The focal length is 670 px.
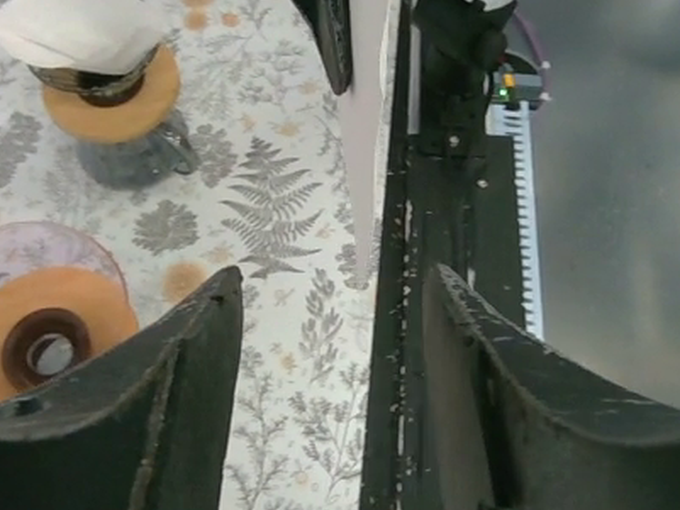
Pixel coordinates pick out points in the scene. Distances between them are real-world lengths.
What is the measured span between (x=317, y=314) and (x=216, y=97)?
0.871 feet

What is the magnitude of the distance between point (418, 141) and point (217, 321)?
58.1 centimetres

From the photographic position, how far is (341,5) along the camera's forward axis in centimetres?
19.9

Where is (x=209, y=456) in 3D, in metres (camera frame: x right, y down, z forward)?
(-0.024, 0.037, 0.127)

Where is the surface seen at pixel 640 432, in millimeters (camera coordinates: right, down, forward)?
(28, 16, 63)

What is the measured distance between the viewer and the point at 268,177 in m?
0.67

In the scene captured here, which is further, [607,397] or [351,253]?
[351,253]

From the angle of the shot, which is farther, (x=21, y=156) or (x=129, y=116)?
(x=21, y=156)

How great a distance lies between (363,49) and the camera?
0.20 meters

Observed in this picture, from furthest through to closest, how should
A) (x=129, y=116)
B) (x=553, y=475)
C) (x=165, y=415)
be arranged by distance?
(x=129, y=116)
(x=165, y=415)
(x=553, y=475)

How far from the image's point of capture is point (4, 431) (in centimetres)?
6.5

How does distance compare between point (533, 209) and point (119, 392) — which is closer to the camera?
point (119, 392)

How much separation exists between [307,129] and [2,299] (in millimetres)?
346

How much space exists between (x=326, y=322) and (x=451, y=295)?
0.48 metres

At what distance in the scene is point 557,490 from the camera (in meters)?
0.07

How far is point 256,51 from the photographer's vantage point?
2.395 ft

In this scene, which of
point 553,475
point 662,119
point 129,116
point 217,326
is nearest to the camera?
point 553,475

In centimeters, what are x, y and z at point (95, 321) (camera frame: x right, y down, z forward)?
(-16.7, 4.5, 45.7)

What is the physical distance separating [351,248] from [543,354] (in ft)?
1.79

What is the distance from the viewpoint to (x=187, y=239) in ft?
2.09

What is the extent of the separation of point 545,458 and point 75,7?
550 mm

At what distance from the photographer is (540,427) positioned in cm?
7.4

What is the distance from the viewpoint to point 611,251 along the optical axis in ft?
2.13
